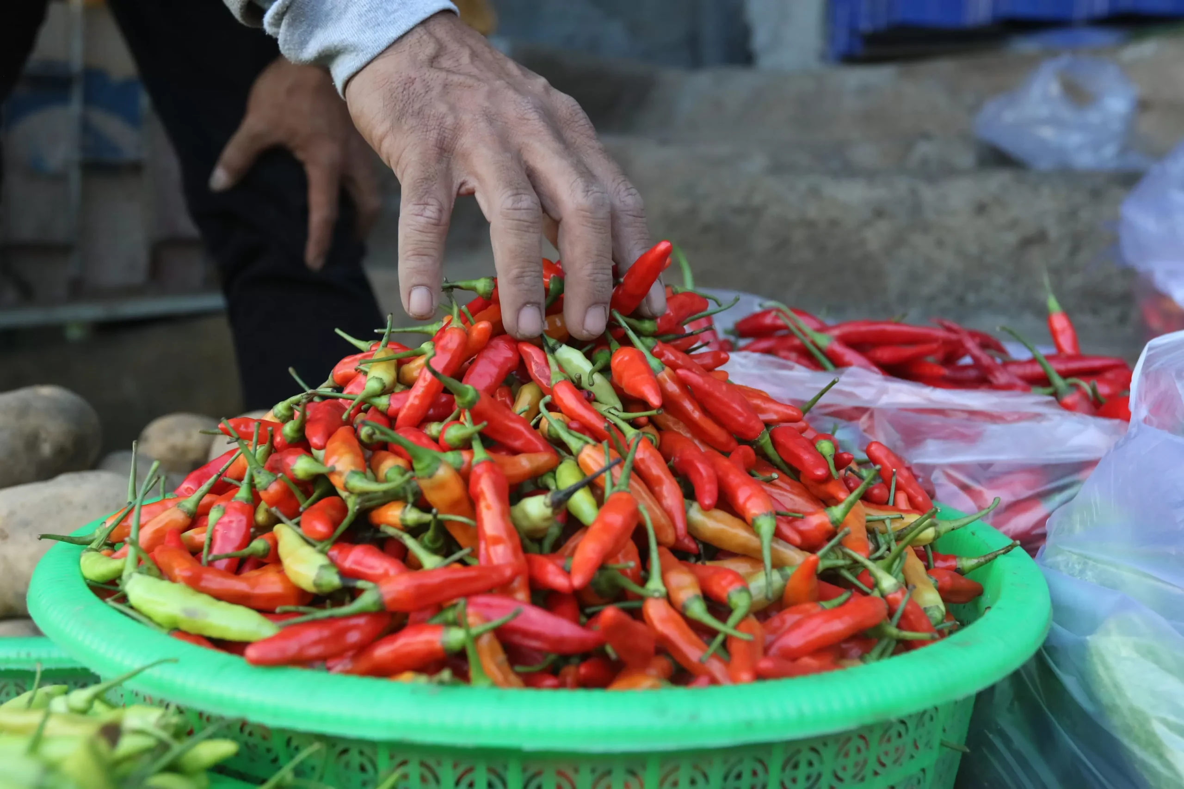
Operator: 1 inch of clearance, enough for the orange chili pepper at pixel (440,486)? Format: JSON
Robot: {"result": true}
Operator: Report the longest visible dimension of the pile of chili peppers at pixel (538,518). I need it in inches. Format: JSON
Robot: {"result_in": 13}
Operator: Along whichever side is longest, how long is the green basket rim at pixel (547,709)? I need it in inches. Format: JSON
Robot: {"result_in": 12}
